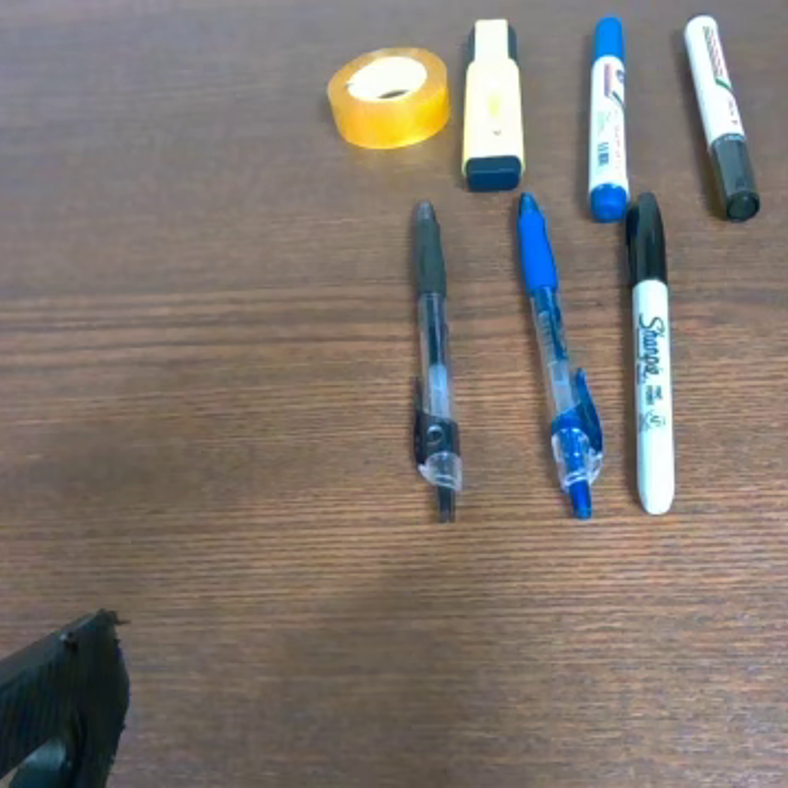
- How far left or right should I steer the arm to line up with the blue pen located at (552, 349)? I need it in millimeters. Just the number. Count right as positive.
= +25
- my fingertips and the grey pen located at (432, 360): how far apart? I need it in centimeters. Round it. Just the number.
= 16
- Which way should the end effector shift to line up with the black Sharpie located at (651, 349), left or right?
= right
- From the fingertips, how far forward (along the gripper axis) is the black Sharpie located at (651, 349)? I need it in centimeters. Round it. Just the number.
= 15
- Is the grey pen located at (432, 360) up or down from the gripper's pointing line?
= down
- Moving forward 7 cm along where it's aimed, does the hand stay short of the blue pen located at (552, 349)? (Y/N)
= Y.
